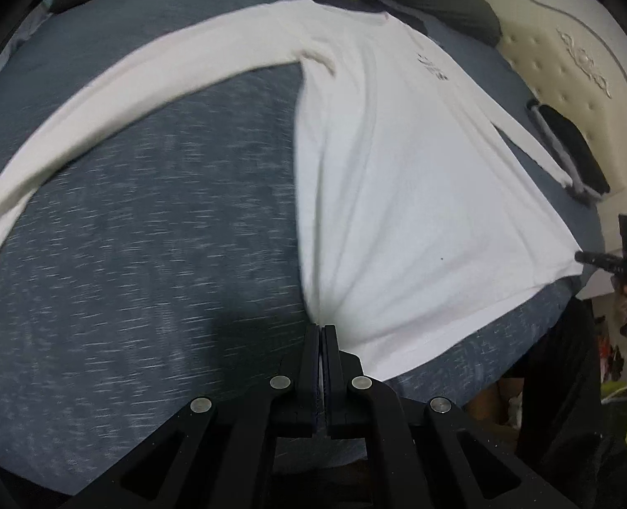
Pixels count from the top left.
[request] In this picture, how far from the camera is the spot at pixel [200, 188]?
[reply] 0.165 m
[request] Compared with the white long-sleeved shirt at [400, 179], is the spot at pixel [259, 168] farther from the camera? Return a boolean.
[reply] False
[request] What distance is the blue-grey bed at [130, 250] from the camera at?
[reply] 0.137 m
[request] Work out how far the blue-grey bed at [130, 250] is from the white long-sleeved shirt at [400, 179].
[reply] 0.227 m
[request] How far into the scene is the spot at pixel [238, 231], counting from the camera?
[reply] 0.165 m
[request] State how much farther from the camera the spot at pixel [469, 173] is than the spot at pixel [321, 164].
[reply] 0.067 m
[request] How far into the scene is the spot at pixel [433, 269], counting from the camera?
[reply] 0.202 m
